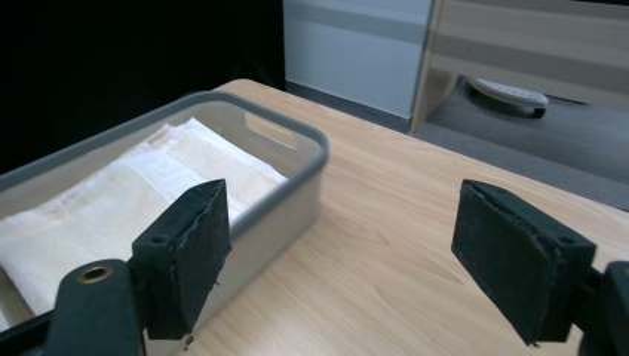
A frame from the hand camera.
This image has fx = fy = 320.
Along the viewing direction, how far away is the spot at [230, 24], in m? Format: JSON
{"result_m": 1.180}

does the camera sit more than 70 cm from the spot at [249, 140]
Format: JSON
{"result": false}

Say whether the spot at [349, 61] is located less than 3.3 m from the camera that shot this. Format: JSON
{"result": true}

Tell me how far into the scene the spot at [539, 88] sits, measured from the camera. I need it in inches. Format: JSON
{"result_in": 45.6}

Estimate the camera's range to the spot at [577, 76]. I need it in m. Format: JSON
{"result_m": 1.081}

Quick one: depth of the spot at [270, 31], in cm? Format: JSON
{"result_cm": 134.1}

